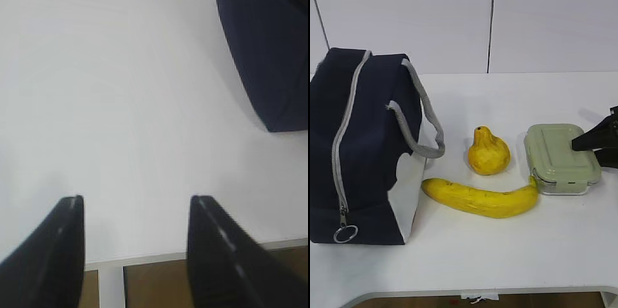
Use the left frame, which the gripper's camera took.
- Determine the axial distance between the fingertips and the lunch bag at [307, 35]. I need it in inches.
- Roughly 7.0 inches
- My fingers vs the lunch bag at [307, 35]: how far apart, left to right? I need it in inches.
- 4.4 inches to the right
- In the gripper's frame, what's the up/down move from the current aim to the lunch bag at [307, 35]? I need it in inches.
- 1.0 inches up
